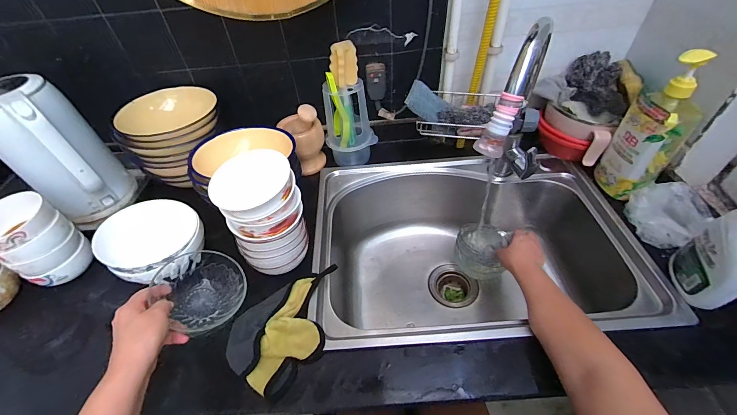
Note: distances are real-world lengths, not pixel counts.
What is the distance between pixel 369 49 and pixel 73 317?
81.8 centimetres

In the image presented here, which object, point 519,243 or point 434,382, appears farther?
point 519,243

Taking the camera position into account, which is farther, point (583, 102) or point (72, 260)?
point (583, 102)

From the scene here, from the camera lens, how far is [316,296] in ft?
1.769

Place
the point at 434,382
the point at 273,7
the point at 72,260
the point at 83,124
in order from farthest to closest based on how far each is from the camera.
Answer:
the point at 83,124
the point at 72,260
the point at 273,7
the point at 434,382

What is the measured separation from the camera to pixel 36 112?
52.5 cm

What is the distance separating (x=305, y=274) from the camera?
56.4 centimetres

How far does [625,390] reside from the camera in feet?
1.110

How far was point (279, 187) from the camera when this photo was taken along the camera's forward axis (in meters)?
0.445

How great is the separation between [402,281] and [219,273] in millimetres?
416

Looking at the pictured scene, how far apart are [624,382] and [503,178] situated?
0.463 meters

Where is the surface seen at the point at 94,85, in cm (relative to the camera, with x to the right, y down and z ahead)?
(-58.2, -25.9, 68.0)

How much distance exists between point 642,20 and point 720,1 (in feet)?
0.499

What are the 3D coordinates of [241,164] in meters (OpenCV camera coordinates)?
(-0.185, -0.062, 0.466)

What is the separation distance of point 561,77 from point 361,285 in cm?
65.1

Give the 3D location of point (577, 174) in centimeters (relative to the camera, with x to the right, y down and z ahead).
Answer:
(45.6, -7.1, 69.8)

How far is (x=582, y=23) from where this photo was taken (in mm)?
659

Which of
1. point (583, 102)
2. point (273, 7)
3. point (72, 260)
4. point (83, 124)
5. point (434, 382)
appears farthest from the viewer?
point (583, 102)

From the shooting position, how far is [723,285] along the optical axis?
452 mm

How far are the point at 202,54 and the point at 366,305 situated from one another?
64.2 cm

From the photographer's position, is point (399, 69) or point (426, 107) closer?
point (426, 107)

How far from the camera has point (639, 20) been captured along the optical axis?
2.178 feet

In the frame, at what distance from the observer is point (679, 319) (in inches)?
18.52
